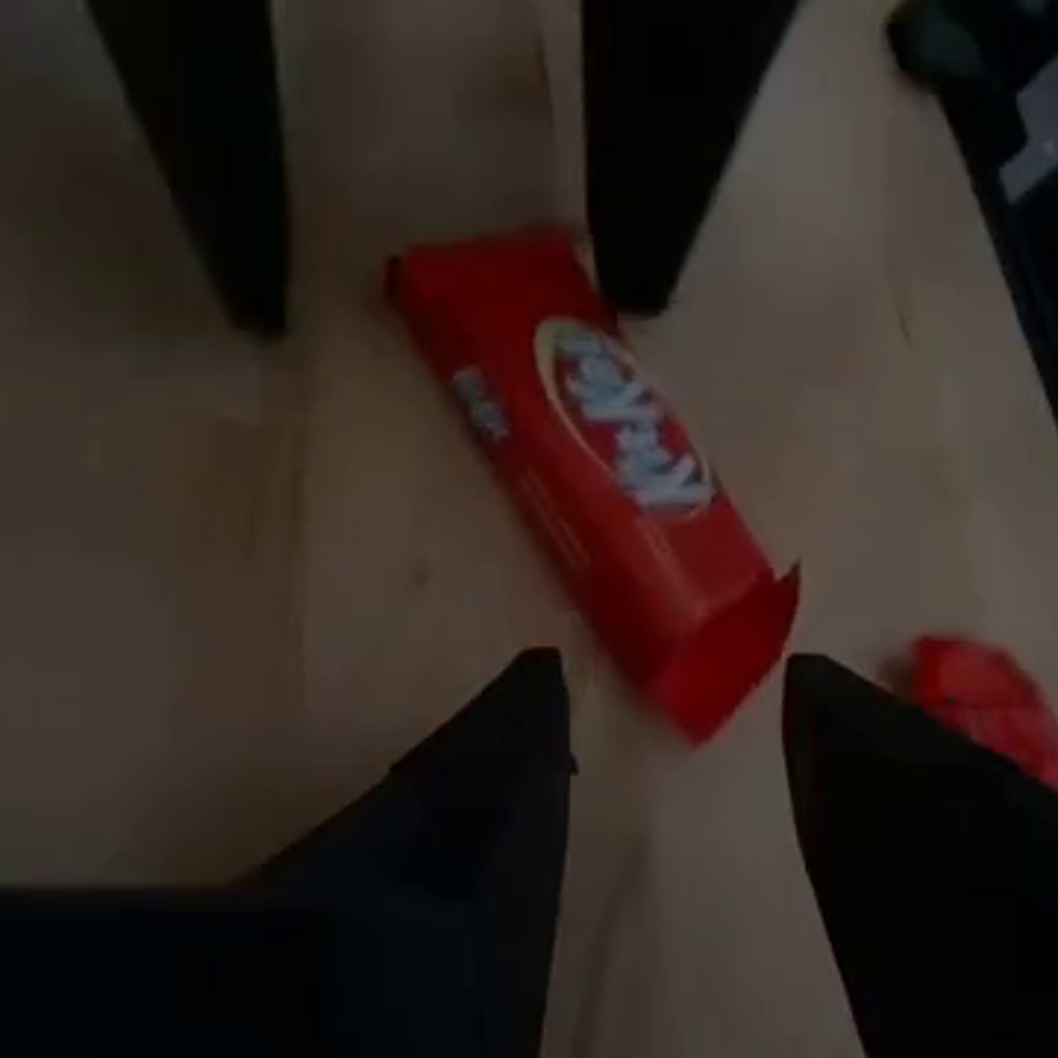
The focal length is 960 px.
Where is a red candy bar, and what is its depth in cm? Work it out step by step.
Location: (689, 603)
Opposite edges: (453, 248), (754, 687)
Apparent span = sqrt((754 - 453)^2 + (687 - 248)^2) = 532 px
Physical span ≈ 7.6 cm
Depth = focal length * physical span / apparent span = 960 * 7.6 / 532 = 13.7 cm
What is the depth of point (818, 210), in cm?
20.9
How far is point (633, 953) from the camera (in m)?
0.12
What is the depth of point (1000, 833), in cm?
6.6
